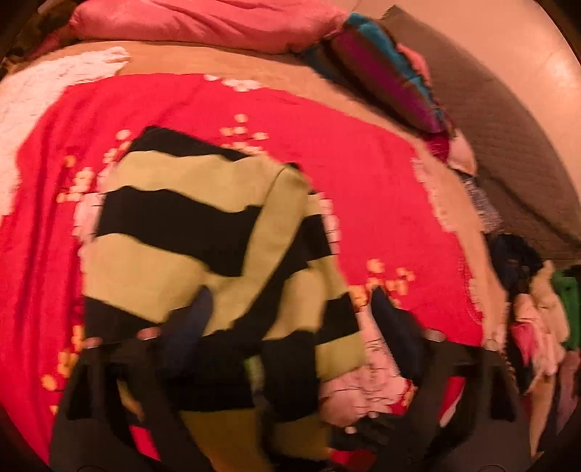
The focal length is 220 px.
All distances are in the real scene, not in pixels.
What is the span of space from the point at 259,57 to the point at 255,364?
695 millimetres

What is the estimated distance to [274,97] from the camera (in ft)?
1.184

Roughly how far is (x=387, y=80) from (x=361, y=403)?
742 mm

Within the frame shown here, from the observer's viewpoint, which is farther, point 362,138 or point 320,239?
point 362,138

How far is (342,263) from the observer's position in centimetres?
26.8

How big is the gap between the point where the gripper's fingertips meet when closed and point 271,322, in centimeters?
5.0

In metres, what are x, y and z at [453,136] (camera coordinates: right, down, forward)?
(0.666, -0.388, 0.673)

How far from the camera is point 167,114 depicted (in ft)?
0.813

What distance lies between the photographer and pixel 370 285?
26.9cm

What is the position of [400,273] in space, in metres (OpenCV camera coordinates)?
(0.165, 0.062, 0.302)

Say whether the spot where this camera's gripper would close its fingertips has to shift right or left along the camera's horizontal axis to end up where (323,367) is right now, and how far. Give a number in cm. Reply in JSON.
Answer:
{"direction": "right", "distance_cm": 3.0}

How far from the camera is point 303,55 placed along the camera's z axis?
23.44 inches

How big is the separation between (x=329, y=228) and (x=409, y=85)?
1.933ft

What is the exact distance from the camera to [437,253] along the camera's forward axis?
0.371 meters

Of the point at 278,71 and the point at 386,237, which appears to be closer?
the point at 386,237

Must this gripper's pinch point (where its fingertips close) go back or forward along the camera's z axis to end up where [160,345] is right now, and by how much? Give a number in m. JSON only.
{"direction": "back", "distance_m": 0.065}

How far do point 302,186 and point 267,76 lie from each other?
41.3 centimetres

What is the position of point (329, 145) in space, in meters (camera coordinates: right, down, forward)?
(0.069, -0.149, 0.365)

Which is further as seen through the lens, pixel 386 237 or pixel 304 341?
pixel 386 237

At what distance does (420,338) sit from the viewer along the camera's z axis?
0.070 metres

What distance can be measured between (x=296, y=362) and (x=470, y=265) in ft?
1.767

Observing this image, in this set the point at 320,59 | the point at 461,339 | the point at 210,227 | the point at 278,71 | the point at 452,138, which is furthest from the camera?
the point at 452,138

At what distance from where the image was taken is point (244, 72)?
0.414 meters

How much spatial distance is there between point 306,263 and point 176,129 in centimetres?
23.7

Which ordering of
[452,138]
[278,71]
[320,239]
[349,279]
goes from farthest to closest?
[452,138]
[278,71]
[349,279]
[320,239]

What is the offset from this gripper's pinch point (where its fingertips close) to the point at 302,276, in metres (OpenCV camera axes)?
(0.010, 0.002, 0.051)

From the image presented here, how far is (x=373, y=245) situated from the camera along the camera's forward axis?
303 mm
